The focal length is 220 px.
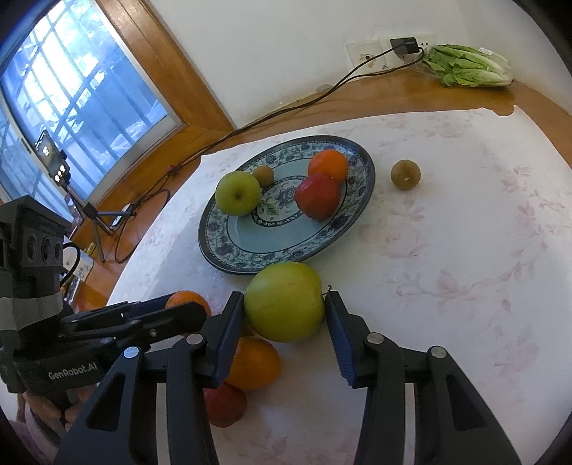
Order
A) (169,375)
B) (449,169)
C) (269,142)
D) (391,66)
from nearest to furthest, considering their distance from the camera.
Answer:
1. (169,375)
2. (449,169)
3. (269,142)
4. (391,66)

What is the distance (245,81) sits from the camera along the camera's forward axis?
1.313 feet

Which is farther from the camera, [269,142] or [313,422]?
[269,142]

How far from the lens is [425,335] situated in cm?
9.3

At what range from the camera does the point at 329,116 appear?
1.037 feet

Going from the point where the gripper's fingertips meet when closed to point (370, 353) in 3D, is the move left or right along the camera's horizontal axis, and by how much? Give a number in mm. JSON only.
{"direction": "right", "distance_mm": 30}

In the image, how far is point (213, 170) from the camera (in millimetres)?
352

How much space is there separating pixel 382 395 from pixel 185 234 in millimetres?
267

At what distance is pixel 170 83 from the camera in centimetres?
35.5

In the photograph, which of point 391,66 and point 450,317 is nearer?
point 450,317

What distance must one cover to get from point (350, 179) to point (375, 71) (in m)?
0.434

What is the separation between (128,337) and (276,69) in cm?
53.5

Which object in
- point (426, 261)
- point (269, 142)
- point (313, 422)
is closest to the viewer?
point (313, 422)

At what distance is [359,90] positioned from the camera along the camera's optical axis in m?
0.352

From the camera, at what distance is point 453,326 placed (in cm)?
8.7

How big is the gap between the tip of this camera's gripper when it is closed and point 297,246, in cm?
4.6

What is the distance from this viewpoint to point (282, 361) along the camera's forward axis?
0.120 metres

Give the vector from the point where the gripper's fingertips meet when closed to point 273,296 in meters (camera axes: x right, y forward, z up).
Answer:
(-0.007, -0.027, 0.010)

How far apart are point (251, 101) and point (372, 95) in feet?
0.911

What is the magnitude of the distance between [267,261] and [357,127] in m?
0.213

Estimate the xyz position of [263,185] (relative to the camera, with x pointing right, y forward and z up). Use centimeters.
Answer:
(-2.4, 22.4, 5.7)

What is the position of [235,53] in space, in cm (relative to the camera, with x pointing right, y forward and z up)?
(-11.2, 34.5, 41.1)

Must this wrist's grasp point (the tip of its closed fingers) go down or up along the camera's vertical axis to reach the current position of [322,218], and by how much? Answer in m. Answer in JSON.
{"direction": "up", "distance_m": 0.053}

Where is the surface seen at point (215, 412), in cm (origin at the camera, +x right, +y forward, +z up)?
(-3.8, 8.8, -9.3)

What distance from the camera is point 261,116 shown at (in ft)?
1.549

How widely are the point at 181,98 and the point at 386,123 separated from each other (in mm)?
441

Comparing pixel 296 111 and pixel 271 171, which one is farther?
pixel 296 111
